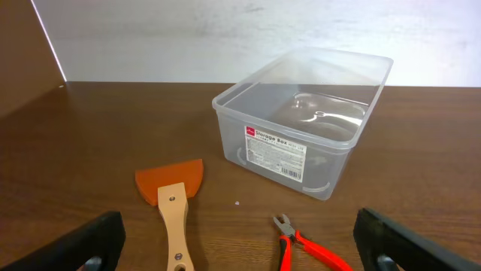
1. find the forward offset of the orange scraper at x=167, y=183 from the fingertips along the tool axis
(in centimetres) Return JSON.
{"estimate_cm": 19.8}
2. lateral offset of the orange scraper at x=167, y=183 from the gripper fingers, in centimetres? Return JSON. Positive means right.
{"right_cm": -9.8}
